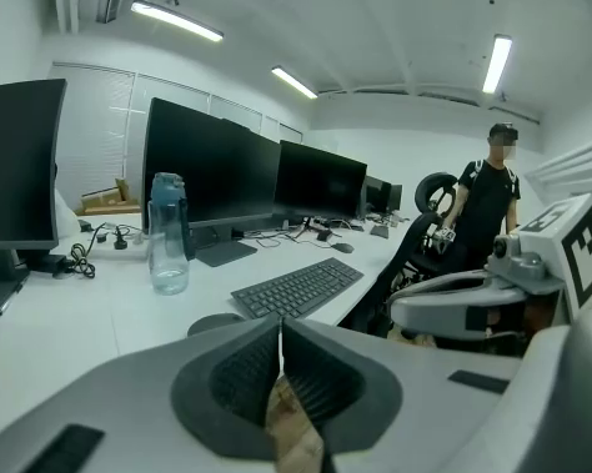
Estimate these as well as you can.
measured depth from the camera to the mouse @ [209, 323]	28.1 cm
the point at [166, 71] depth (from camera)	174.7 cm
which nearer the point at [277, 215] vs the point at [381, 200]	the point at [277, 215]
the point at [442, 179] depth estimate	57.0 cm
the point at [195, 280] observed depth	43.3 cm
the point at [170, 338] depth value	25.0 cm
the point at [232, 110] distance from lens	278.3 cm
